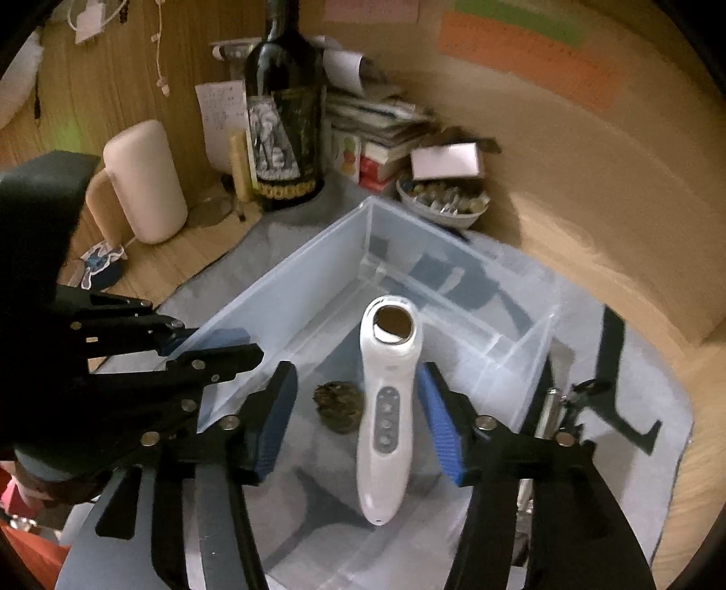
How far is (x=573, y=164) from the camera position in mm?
213

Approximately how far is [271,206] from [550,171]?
319mm

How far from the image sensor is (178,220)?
0.29 meters

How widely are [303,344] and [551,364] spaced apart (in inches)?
8.72

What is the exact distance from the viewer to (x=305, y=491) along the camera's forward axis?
146mm

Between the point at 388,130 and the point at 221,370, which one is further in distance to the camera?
the point at 388,130

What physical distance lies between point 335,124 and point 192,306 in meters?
0.23

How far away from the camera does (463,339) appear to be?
21.9cm

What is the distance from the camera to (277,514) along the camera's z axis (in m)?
0.13

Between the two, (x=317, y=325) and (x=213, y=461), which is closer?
(x=213, y=461)

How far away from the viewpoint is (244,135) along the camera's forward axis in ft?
0.92

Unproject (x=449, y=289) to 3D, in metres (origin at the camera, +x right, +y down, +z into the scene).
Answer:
(0.075, -0.009, 0.213)

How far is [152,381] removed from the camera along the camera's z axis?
0.09 meters

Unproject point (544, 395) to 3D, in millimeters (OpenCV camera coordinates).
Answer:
(162, 81, 189)

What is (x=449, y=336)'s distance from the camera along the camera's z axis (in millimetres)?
222

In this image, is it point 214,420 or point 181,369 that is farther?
point 214,420

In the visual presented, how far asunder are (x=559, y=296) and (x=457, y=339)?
0.15 meters

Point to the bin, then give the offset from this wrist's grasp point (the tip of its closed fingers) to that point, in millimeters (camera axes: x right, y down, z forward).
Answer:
[282, 291], offset (-47, -42, 43)
